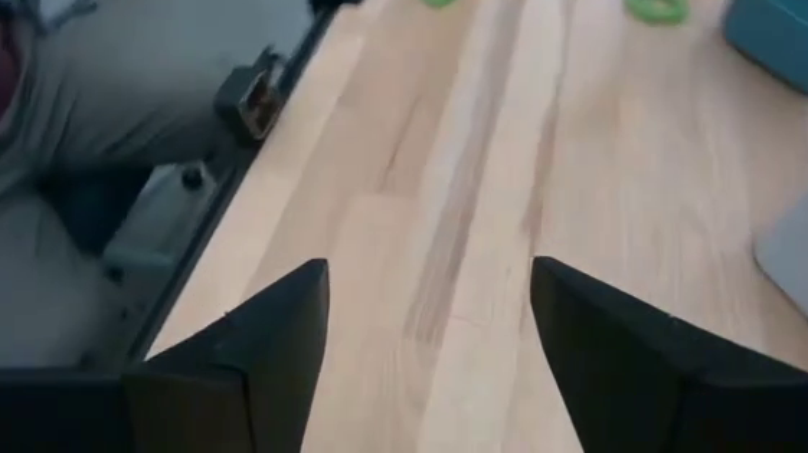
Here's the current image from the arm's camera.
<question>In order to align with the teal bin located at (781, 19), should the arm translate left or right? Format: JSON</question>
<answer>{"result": "right"}</answer>
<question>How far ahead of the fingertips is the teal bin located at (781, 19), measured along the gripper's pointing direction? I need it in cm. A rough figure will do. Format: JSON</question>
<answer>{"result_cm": 29}</answer>
